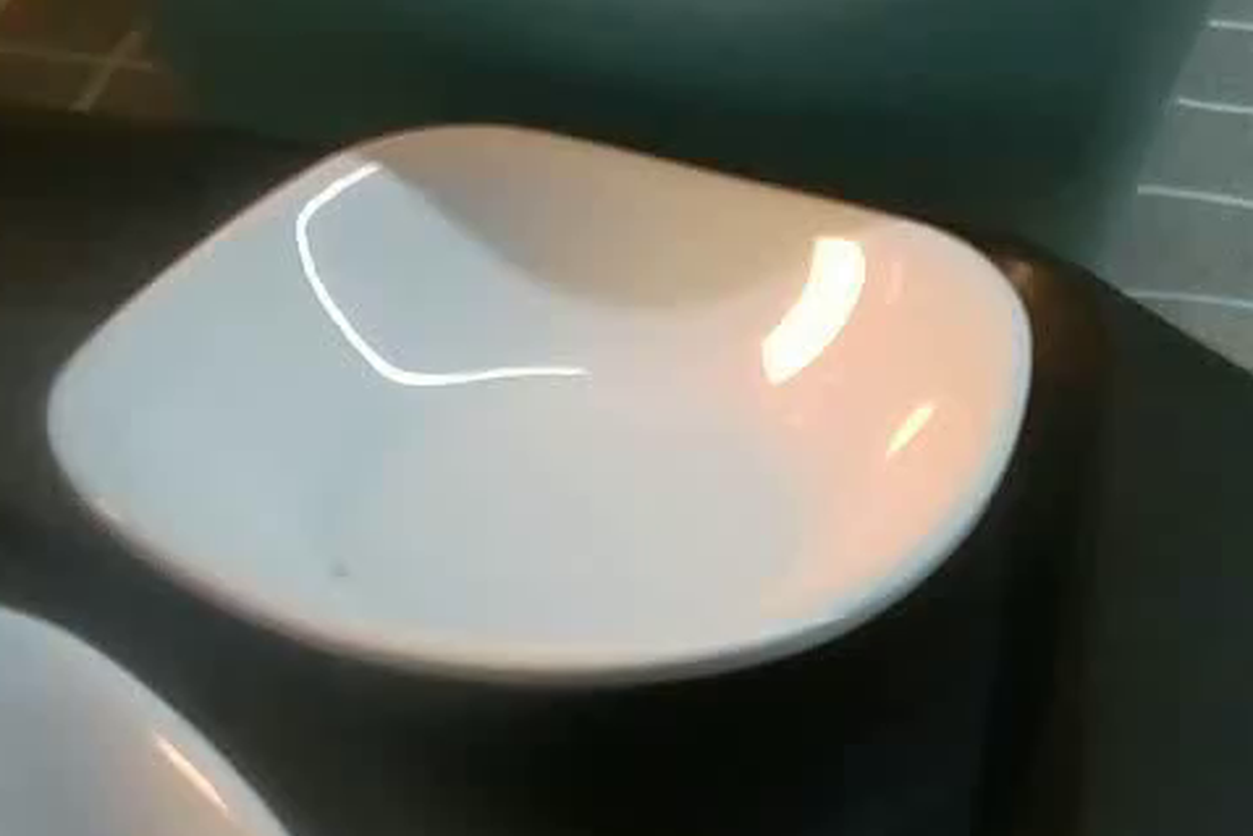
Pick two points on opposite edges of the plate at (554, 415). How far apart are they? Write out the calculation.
Physical size ≈ 12.8 cm
Edges: (115, 316), (973, 518)
Size in pixels = √((973 − 115)² + (518 − 316)²) = 881 px
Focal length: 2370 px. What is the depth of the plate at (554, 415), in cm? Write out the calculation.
Depth = focal length × physical size ÷ size in pixels = 2370 × 12.8 ÷ 881 = 34.4 cm
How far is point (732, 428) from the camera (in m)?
0.370
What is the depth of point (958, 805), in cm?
32.3
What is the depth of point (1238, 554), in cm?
32.6
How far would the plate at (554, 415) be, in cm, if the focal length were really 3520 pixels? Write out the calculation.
Depth = focal length × physical size ÷ size in pixels = 3520 × 12.8 ÷ 881 = 51.1 cm
